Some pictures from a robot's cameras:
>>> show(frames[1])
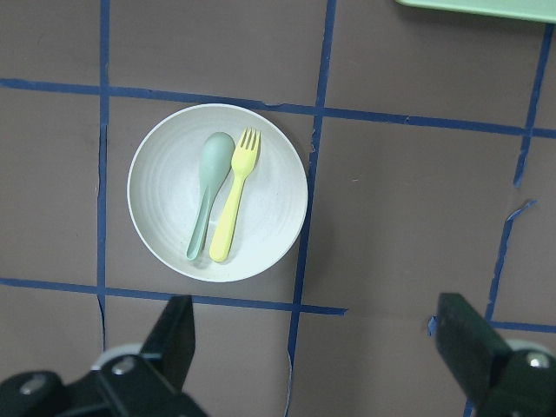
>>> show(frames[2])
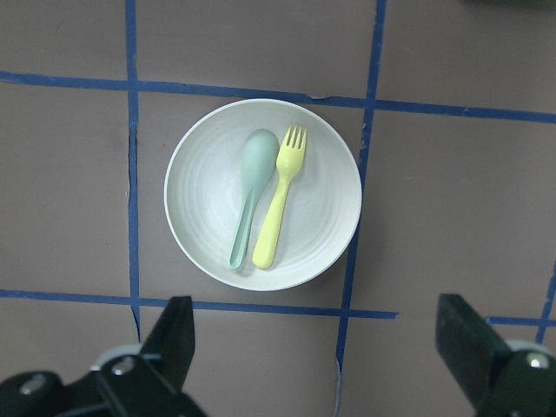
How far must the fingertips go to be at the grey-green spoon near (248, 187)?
26.5 cm
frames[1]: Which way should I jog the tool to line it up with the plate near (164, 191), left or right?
left
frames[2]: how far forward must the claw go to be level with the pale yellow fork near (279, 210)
26.4 cm
